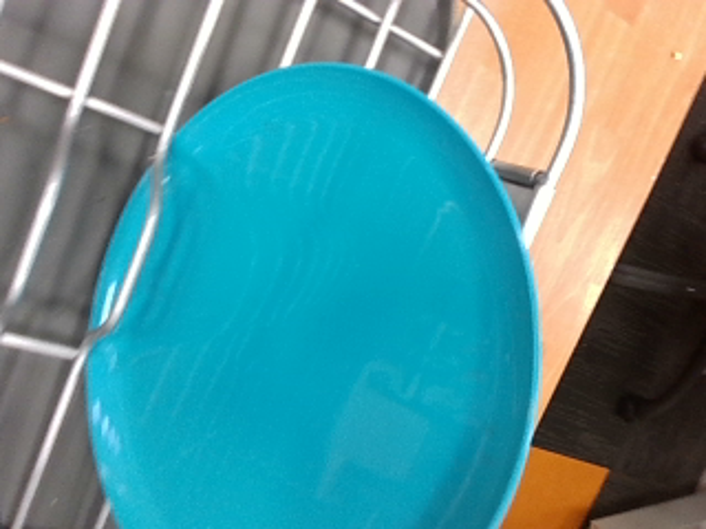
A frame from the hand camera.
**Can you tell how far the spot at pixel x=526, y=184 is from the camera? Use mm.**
240 millimetres.

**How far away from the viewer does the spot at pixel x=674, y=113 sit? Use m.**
0.404 metres.

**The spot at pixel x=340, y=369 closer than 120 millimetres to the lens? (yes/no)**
No.

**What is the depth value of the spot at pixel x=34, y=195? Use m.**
0.249 metres.

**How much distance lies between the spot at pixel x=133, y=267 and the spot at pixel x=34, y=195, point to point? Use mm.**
62 millimetres.

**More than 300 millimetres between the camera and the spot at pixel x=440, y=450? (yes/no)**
No.

